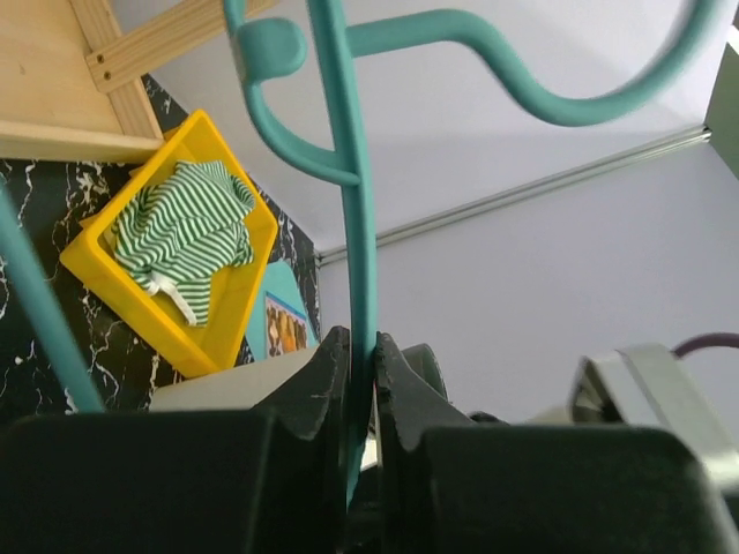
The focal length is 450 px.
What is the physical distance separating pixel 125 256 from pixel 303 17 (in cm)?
43.8

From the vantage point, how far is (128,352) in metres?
0.522

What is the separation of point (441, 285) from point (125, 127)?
728 mm

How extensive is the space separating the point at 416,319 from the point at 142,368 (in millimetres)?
656

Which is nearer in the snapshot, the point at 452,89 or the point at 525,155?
the point at 452,89

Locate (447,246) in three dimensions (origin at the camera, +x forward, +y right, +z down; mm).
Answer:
(1122, 190, -87)

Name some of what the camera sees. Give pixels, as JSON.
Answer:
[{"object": "hanger", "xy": [352, 173]}]

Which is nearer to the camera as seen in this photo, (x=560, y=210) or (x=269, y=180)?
(x=269, y=180)

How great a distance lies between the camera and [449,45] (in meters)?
0.742

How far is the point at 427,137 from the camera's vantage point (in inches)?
36.04

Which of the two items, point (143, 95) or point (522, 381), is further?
point (522, 381)

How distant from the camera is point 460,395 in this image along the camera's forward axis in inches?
37.55

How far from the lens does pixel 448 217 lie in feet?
3.716

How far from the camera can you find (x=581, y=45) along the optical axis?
77.4cm

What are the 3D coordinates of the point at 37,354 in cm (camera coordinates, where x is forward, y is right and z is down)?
(42.3, -31.7, 7.0)

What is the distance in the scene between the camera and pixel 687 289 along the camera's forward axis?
882 millimetres

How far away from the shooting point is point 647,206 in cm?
97.8

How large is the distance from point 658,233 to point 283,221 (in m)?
0.819
